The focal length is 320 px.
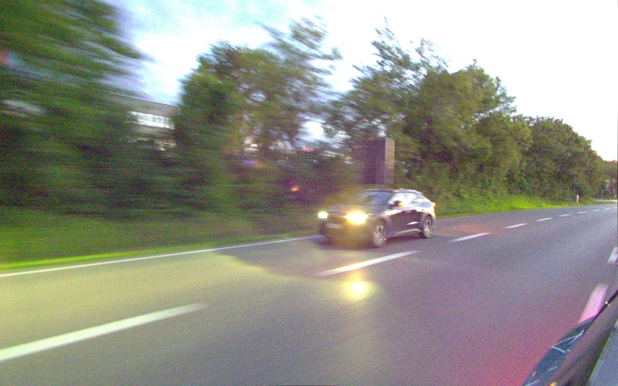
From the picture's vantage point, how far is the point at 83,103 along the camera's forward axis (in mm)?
12195

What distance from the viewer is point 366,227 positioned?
858cm

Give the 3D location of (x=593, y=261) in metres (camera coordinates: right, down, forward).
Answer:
(6.38, 1.52, 7.06)

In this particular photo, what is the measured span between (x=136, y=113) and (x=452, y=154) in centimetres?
2609

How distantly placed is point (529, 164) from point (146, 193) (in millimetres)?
49980

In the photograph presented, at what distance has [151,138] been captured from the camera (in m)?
12.9

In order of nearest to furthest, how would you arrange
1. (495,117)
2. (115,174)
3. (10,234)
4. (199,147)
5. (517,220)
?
(10,234) < (115,174) < (199,147) < (517,220) < (495,117)

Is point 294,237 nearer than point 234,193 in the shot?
Yes

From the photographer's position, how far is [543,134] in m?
46.7

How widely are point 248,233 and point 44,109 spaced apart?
7784 mm

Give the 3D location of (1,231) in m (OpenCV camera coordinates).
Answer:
(-7.52, 1.01, 7.92)

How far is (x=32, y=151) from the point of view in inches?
397

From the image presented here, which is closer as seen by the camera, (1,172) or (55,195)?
(1,172)

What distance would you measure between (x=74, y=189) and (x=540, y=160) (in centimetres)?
5607

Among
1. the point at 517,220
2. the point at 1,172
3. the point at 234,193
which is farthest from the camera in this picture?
the point at 517,220

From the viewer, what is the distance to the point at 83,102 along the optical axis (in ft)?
39.5

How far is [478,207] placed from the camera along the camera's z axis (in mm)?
27681

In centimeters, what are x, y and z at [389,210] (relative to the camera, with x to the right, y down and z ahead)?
(242, 58, 909)

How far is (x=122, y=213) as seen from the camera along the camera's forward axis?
35.7ft

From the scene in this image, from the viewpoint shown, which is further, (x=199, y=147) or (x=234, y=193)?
(x=234, y=193)

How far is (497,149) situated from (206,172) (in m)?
31.9

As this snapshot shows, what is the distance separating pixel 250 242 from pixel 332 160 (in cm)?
1365

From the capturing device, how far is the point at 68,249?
27.4 ft
